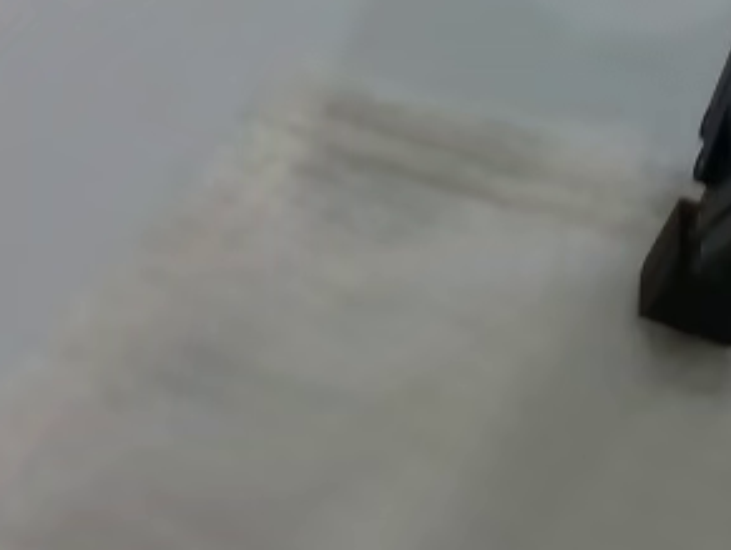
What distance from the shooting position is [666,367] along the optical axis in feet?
0.941

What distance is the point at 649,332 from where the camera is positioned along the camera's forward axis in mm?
291

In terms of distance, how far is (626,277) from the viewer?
0.986ft

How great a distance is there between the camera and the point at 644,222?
30.8cm
